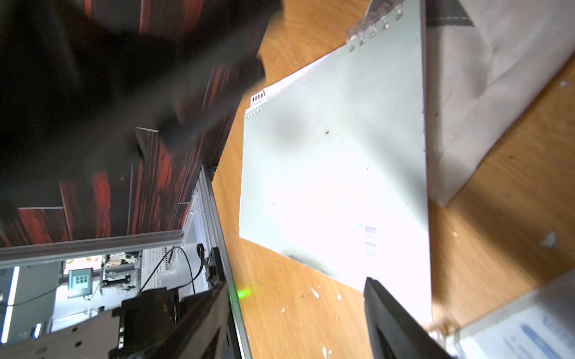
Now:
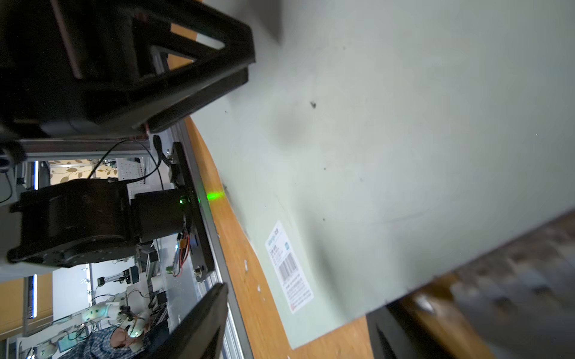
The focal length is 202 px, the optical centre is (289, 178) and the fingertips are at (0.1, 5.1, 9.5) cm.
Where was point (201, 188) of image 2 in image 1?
[233, 286]
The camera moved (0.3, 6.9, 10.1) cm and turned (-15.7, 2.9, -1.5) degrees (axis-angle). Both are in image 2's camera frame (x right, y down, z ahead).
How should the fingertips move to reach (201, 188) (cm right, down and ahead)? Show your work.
Match in image 1: (233, 286)
Lens distortion: small, but non-square pixels can throw off triangulation
Estimated depth ≈ 28.7 cm
Right of the camera ≈ -12.6 cm
Down from the camera ≈ 1.3 cm
From the fingertips = (right, down, depth) - fingertips = (-12.6, 1.3, 28.7) - (0.1, 5.1, 9.5) = (-12.7, -3.8, 19.2) cm
Between the fingers? no
